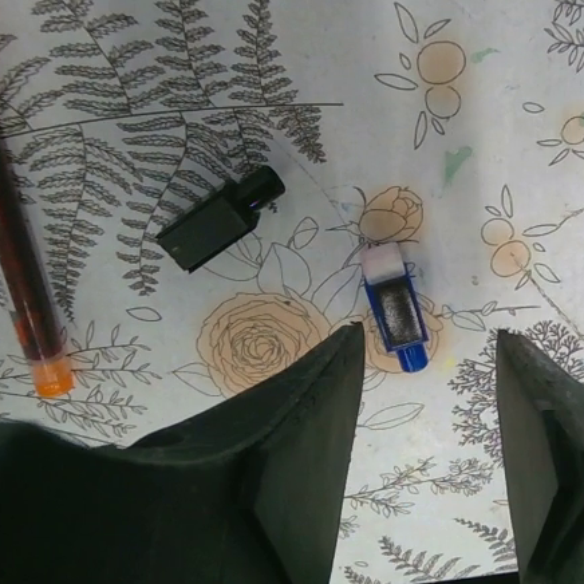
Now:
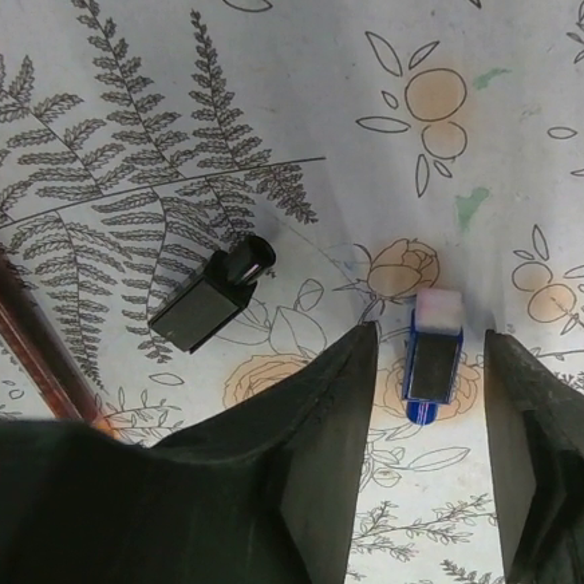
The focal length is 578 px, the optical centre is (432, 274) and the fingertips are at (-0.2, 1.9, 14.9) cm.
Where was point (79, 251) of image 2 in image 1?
[91, 167]
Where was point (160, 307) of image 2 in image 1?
[158, 232]
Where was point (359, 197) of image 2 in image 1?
[365, 143]
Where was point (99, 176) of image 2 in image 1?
[133, 95]
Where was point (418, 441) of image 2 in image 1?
[378, 395]
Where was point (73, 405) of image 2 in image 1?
[39, 334]
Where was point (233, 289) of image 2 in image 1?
[244, 212]
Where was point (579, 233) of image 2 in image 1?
[538, 196]
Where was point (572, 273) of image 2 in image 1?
[529, 232]
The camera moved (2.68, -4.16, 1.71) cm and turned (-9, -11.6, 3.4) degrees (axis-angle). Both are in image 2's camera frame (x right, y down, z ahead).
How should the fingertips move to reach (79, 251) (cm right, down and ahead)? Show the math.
Same point in image 1: (91, 167)
Lens distortion: small
With the camera's turn undone = (91, 167) rotated by (9, 11.6, -3.4) degrees = (217, 100)
Parallax in y = 100 - 251 = -151 px
Pixels from centre = 100 - 274 = -174 px
Depth = (focal length * move down - pixels from centre * move ahead) / parallax = (578 * (-4.16) - (-174) * 1.71) / (-151) = (-2404.48 - (-297.54)) / (-151) = -2106.94 / (-151) = 14.0 cm
Right of the camera = (x - centre x) * depth / focal length = (79 - 432) * 14.0 / 578 = -8.6 cm
Down from the camera = (y - centre y) * depth / focal length = (251 - 274) * 14.0 / 578 = -0.6 cm
Offset = (right, down, depth) - fingertips = (-8.6, -0.6, 14.0) - (-0.2, 1.9, 14.9) = (-8.4, -2.5, -0.9) cm
Between the fingers? no
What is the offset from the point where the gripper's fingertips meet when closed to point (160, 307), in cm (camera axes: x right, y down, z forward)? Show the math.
Same point in image 1: (158, 232)
Lens distortion: small
With the camera's turn undone = (158, 232) rotated by (9, 11.6, -3.4) degrees = (282, 157)
Parallax in y = 157 - 307 = -150 px
Pixels from centre = 157 - 274 = -117 px
Depth = (focal length * move down - pixels from centre * move ahead) / parallax = (578 * (-4.16) - (-117) * 1.71) / (-150) = (-2404.48 - (-200.07)) / (-150) = -2204.41 / (-150) = 14.7 cm
Right of the camera = (x - centre x) * depth / focal length = (160 - 432) * 14.7 / 578 = -6.9 cm
Down from the camera = (y - centre y) * depth / focal length = (307 - 274) * 14.7 / 578 = 0.8 cm
Offset = (right, down, depth) - fingertips = (-6.9, 0.8, 14.7) - (-0.2, 1.9, 14.9) = (-6.7, -1.1, -0.2) cm
Between the fingers? no
